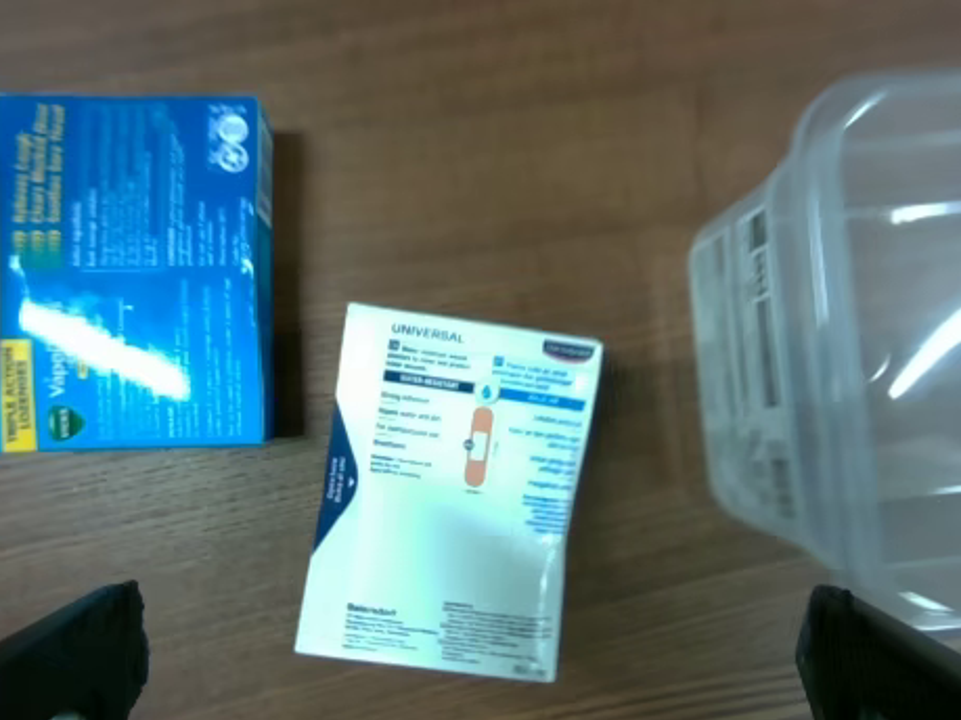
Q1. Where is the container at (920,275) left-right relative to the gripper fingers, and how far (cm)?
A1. 17.0 centimetres to the right

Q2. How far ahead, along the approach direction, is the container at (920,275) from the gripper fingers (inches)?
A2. approx. 7.1 inches

